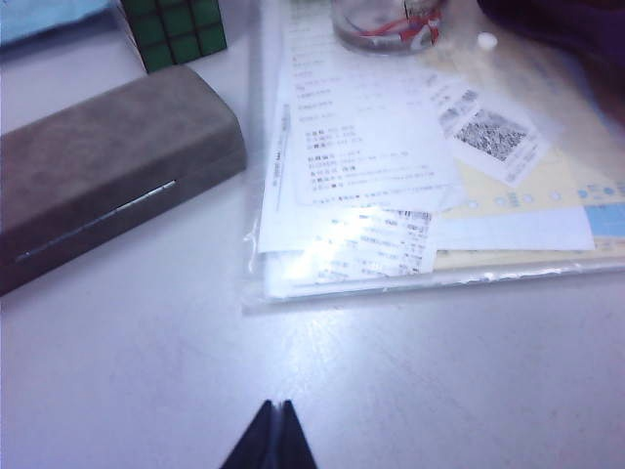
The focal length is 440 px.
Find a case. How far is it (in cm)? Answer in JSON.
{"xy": [107, 167], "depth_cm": 19.9}
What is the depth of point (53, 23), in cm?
29.8
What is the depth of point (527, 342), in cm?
17.9
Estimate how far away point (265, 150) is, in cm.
24.3
